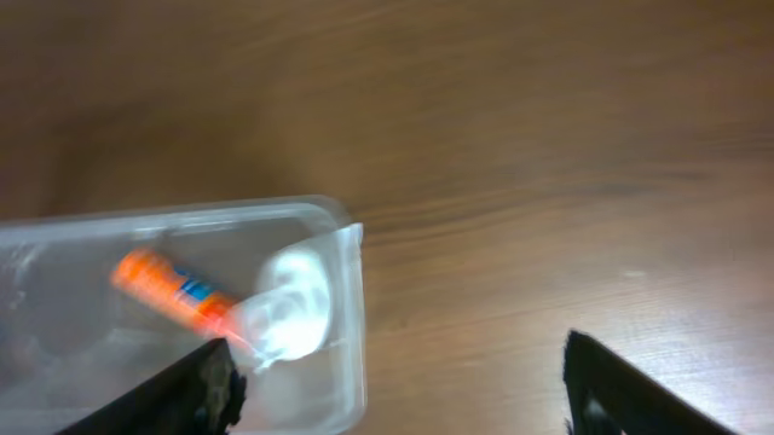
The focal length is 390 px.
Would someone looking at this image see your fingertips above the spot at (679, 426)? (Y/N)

Y.

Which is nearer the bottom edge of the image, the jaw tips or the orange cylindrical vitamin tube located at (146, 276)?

The jaw tips.

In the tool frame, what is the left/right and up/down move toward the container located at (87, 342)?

Left 25.4 cm and down 16.5 cm.

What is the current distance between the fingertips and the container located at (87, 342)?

About 35.4 cm.

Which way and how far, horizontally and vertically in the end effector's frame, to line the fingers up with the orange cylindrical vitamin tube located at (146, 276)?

Left 18.6 cm and down 9.8 cm.

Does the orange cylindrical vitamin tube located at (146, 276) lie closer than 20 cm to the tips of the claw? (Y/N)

N.

